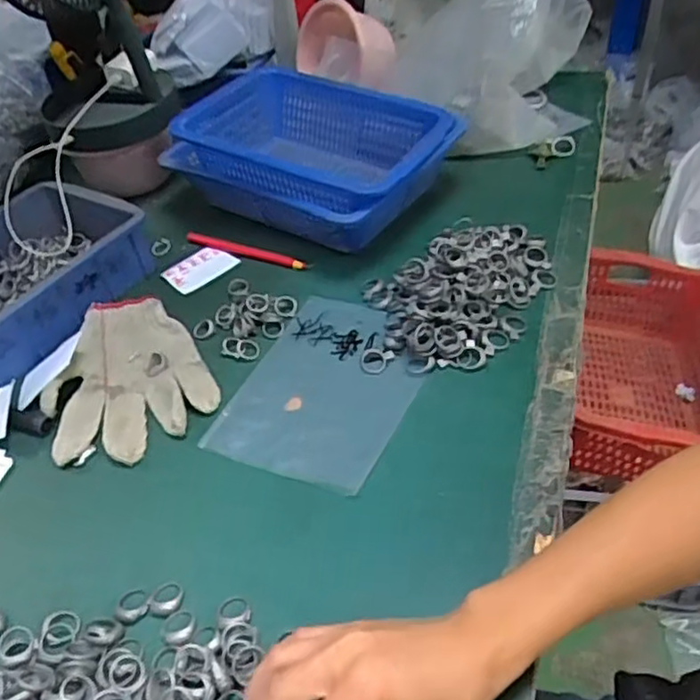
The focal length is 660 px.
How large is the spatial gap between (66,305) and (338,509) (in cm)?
35.7

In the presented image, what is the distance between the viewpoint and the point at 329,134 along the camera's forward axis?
83.4cm

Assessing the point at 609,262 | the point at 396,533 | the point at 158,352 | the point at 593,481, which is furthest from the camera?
the point at 609,262

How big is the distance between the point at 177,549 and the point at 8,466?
18.8 cm

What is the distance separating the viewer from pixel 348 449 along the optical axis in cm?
52.5

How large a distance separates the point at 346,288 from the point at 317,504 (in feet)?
0.824

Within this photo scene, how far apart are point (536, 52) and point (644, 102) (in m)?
1.575

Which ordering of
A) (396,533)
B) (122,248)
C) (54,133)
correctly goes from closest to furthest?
(396,533), (122,248), (54,133)

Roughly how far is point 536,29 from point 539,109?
0.392 feet

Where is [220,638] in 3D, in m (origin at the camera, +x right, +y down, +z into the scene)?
(-0.081, 0.180, 0.413)

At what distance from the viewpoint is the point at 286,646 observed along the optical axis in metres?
0.356

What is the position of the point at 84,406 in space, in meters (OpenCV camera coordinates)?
(-0.233, 0.049, 0.580)

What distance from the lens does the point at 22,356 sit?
2.071ft

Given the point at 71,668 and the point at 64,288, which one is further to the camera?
the point at 64,288

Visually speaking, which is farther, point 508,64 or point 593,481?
point 593,481

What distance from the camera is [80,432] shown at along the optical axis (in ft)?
1.839

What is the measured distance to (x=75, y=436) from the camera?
0.559m

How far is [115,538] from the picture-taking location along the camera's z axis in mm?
494

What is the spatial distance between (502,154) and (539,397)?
40.5 cm

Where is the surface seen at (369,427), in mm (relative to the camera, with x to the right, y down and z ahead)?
(15, 62, 534)

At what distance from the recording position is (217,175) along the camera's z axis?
0.742 meters

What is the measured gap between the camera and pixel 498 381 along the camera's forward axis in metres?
0.556

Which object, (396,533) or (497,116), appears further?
(497,116)
